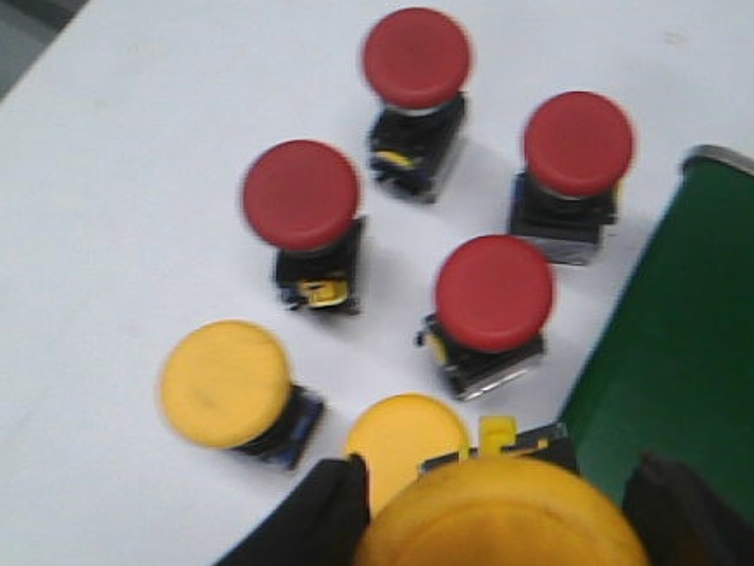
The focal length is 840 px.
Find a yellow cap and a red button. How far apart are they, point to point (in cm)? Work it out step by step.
Yellow cap: at (226, 377), depth ≈ 25.0 cm
Red button: at (494, 287), depth ≈ 26.1 cm
Offset in the image plane ≈ 8.3 cm
Depth offset = 26.1 − 25.0 = 1.1 cm
Total distance = √(offset in the image plane² + depth offset²) = √(8.3² + 1.1²) = 8.4 cm
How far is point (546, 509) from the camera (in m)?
0.103
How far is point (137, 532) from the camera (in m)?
0.306
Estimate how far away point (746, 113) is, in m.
0.371
